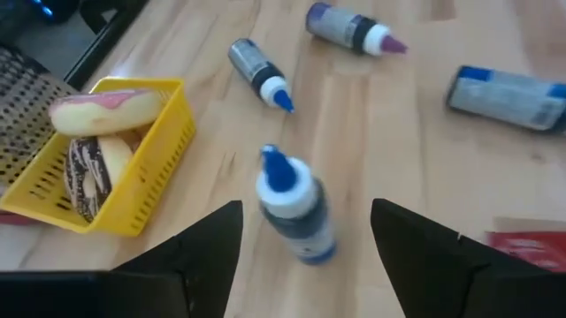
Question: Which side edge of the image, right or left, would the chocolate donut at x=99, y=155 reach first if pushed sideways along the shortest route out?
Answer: left

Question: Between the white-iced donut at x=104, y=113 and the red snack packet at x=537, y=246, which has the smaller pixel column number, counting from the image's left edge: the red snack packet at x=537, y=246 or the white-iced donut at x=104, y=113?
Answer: the white-iced donut

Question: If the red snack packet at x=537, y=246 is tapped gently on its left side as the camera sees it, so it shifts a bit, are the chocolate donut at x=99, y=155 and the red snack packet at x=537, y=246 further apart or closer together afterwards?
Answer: further apart

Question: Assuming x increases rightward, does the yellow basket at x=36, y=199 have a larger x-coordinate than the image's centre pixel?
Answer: no

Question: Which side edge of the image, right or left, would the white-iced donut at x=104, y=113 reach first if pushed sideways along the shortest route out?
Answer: left

